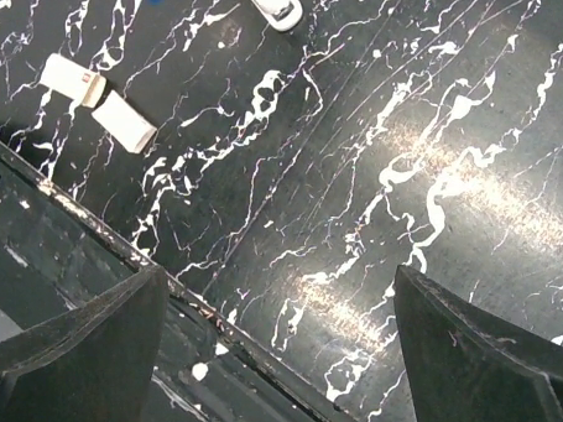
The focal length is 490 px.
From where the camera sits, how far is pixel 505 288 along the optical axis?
1.207ft

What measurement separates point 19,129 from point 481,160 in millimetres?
431

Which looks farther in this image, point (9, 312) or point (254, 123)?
point (9, 312)

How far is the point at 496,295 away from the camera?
369 mm

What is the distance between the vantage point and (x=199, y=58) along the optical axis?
1.423 feet

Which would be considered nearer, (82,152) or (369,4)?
(369,4)

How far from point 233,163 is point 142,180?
88mm

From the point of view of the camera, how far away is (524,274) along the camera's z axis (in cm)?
36.5

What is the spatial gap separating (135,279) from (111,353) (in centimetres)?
3.1

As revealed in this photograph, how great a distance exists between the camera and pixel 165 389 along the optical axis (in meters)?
0.431

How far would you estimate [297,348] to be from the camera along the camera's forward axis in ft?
1.335

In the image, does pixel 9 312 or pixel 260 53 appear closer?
pixel 260 53

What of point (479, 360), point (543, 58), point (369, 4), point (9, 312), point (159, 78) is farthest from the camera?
point (9, 312)

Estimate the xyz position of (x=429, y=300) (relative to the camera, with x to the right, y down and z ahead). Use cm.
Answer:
(3.5, 2.1, 11.4)

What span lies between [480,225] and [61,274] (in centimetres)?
38.1

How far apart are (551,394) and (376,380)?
35.0 cm

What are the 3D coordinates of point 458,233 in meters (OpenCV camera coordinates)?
(0.138, 0.017, 0.377)

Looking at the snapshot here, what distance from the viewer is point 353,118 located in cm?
39.9

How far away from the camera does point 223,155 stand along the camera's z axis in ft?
1.400

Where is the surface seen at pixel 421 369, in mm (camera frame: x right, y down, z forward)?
(35, 39, 120)

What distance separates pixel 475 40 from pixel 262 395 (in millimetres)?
339

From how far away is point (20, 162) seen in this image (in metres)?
0.480

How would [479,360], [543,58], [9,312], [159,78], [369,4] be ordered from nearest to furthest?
[479,360] → [543,58] → [369,4] → [159,78] → [9,312]
